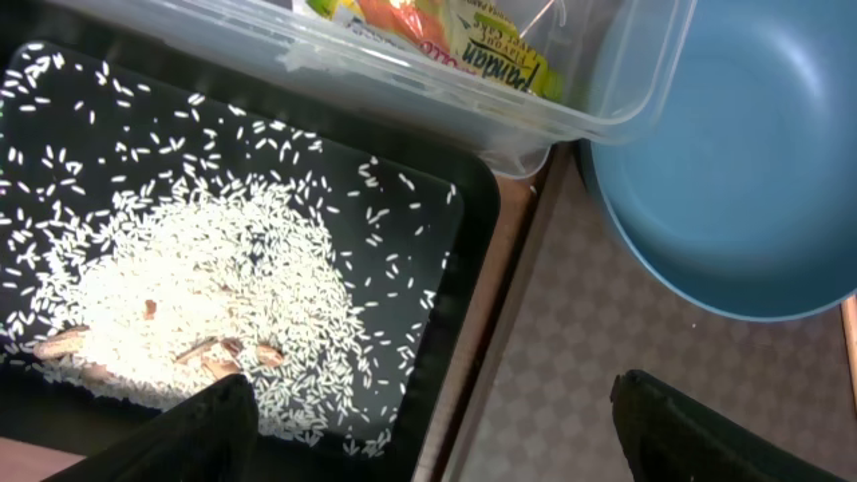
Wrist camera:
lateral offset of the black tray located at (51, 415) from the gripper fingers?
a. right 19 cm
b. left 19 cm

b

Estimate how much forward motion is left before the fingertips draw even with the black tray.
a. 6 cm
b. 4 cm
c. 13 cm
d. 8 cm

d

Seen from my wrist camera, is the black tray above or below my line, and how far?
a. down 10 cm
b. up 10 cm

a

